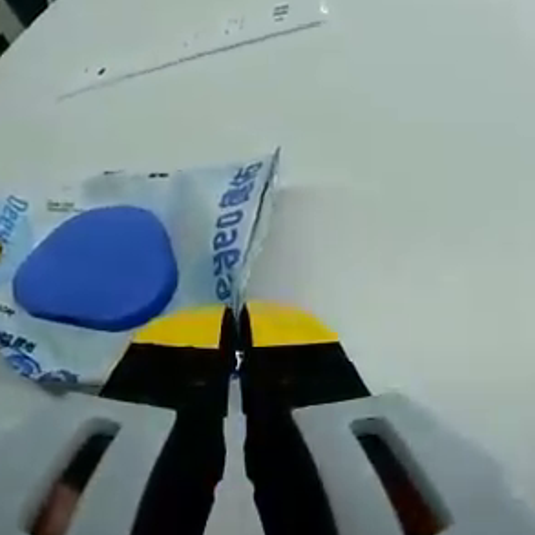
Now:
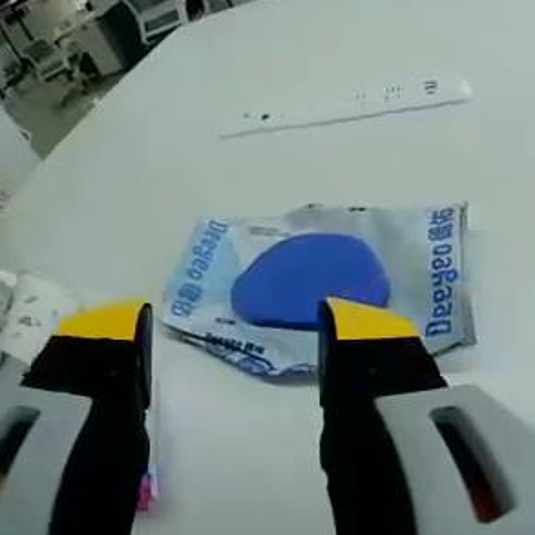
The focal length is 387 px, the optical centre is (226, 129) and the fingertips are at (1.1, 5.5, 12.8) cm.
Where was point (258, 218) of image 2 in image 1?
[58, 190]
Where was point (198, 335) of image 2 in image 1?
out of view
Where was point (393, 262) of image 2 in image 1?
[181, 238]
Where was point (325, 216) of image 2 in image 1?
[123, 185]
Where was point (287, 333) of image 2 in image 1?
[60, 327]
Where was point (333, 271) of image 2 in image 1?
[119, 251]
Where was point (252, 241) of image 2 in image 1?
[48, 219]
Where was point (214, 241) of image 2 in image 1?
[12, 220]
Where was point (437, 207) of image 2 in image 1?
[244, 162]
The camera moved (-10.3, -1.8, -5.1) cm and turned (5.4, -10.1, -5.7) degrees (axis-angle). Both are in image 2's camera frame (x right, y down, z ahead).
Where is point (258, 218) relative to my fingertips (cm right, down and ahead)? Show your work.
Same point in image 1: (58, 190)
Lens distortion: too large to triangulate
Estimated depth ≈ 31.0 cm
Right of the camera ≈ 2.6 cm
Down from the camera ≈ 7.3 cm
Offset = (right, down, depth) − fingertips = (2.6, 7.3, 31.0) − (1.1, 5.5, 12.8) = (1.5, 1.8, 18.2) cm
Between the fingers? no
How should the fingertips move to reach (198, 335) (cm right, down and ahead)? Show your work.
Same point in image 1: out of view, so can't triangulate
Estimated depth ≈ 24.0 cm
Right of the camera ≈ -1.9 cm
Down from the camera ≈ 14.3 cm
Offset = (right, down, depth) − fingertips = (-1.9, 14.3, 24.0) − (1.1, 5.5, 12.8) = (-3.0, 8.8, 11.2) cm
Between the fingers? no
